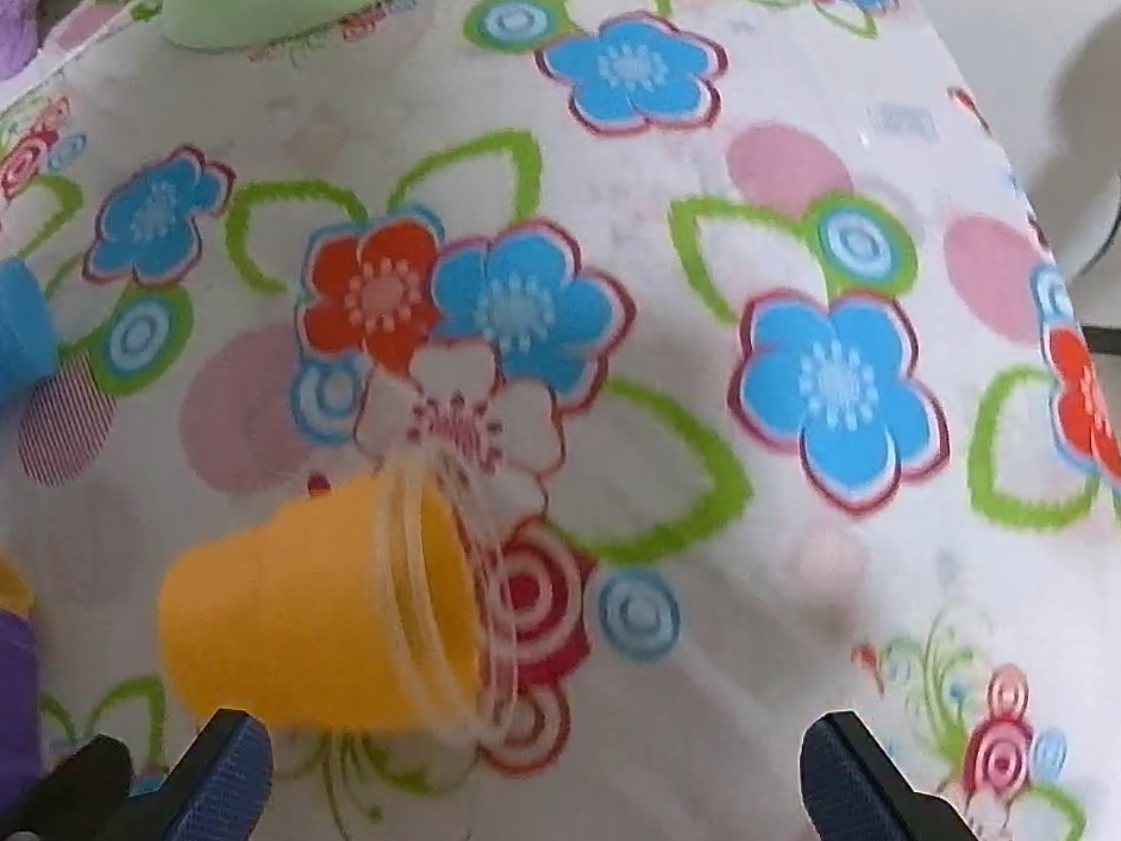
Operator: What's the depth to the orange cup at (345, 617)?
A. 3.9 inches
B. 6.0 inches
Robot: B
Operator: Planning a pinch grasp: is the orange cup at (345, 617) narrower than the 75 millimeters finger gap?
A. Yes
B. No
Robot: A
